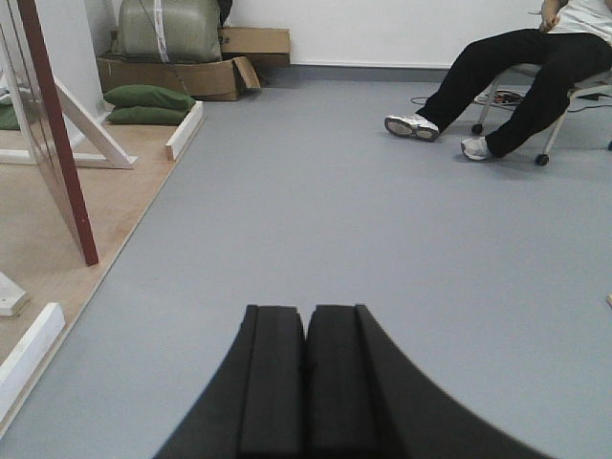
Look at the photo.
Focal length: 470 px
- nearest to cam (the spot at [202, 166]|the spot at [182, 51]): The spot at [202, 166]
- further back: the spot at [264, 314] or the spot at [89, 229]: The spot at [89, 229]
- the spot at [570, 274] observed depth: 5 feet
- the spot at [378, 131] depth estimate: 9 feet
